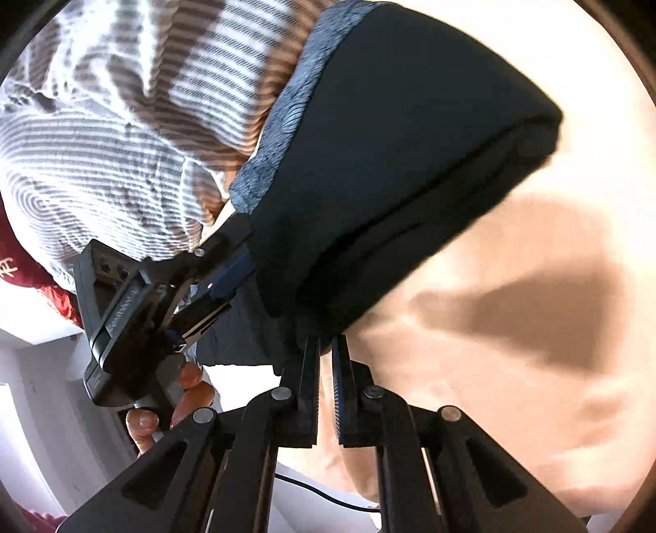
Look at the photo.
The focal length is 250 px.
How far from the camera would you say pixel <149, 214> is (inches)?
I'd estimate 12.4 in.
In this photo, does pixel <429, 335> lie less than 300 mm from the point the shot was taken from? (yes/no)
Yes.
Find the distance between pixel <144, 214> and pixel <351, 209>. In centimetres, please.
approx 35.2 cm
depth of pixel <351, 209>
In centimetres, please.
Roughly 12.6 cm.
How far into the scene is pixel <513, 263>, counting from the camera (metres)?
About 0.093 m.
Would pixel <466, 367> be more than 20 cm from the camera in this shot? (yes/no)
No.
